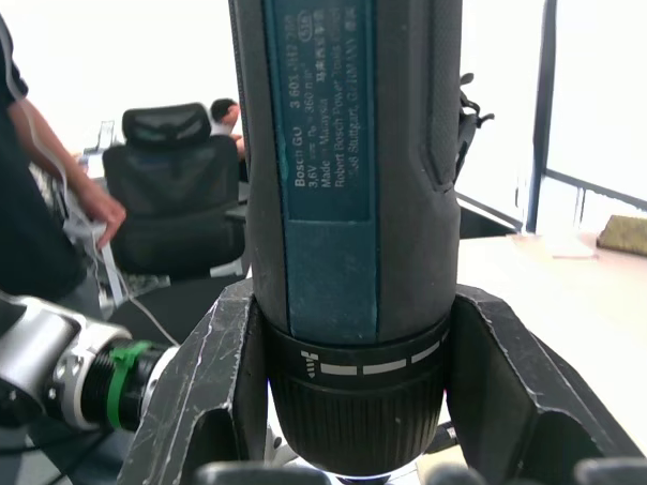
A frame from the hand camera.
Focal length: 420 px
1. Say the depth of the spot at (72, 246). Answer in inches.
~29.3 in
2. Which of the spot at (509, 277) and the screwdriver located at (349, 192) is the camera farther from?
The spot at (509, 277)
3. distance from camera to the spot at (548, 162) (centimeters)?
~134.7 cm
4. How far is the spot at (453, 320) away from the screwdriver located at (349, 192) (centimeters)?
~3.7 cm
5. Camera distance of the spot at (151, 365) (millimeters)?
~255 mm
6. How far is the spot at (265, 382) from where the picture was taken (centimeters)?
~8.1 cm
